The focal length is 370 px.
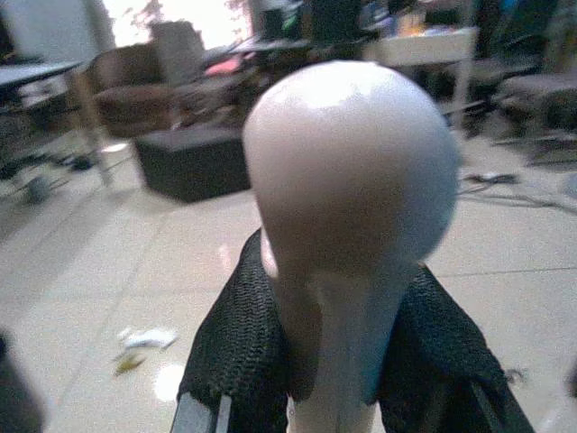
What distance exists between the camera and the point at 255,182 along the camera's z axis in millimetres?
58

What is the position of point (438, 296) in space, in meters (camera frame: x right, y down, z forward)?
(0.026, 0.014, 0.065)

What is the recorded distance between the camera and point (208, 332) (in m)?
0.062

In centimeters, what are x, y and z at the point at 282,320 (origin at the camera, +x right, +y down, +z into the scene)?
(-0.2, 1.7, 5.9)

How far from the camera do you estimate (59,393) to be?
93.8 cm

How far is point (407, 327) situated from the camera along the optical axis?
6.2 cm

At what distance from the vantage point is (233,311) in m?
0.062

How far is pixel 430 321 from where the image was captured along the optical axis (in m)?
0.061

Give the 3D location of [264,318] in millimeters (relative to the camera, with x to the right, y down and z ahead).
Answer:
(-4, 17, 60)

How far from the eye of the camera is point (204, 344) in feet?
0.199

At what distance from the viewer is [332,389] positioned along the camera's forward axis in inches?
2.57

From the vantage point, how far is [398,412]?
0.219ft
